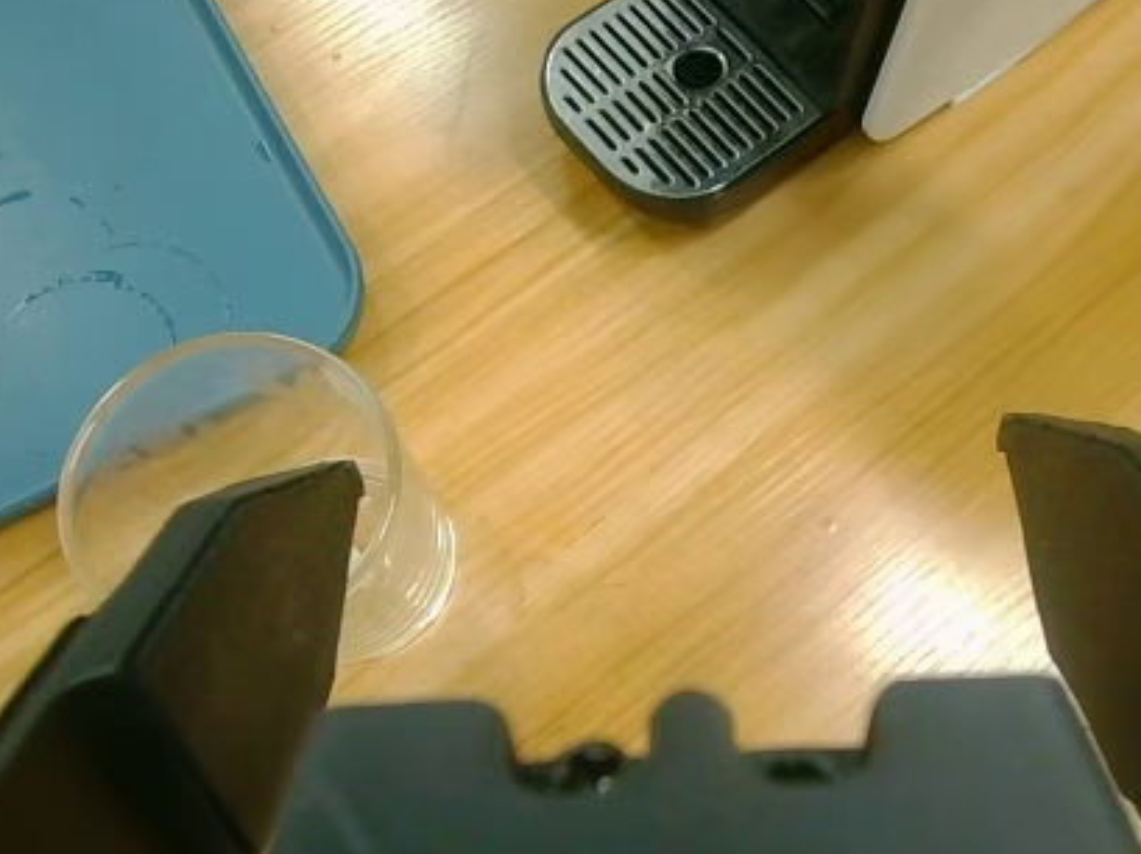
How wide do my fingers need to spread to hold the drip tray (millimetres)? 80 mm.
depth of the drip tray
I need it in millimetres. 285 mm.
